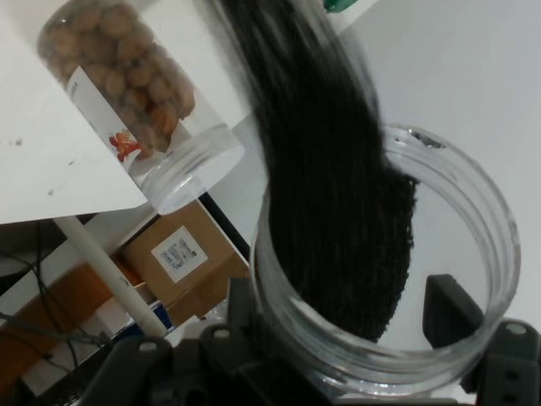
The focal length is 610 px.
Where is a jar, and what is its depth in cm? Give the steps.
Pixel: (123, 81)
Endpoints: (94, 129), (177, 64)
Apparent size = sqrt((177 - 94)^2 + (129 - 64)^2) = 105 px
Real size: about 6.0 cm
Depth = focal length * real size / apparent size = 610 * 6.0 / 105 = 34.9 cm
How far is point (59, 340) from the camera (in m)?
1.343
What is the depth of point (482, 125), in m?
0.899
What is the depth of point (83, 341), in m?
1.283
